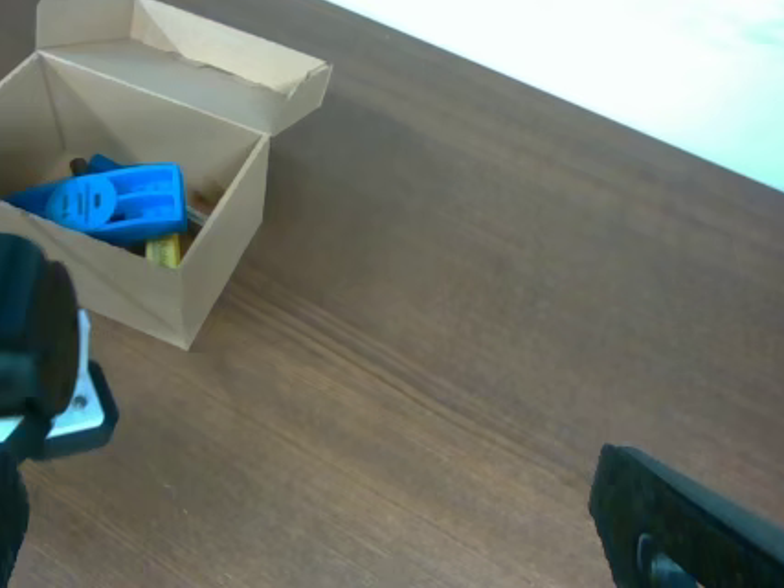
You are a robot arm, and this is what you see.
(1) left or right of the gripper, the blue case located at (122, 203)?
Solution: It's left for the blue case located at (122, 203).
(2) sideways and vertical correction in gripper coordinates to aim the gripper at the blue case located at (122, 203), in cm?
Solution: Move the gripper 14.3 centimetres left and 7.6 centimetres down.
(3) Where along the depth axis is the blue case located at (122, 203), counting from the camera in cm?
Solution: Depth: 43.7 centimetres.
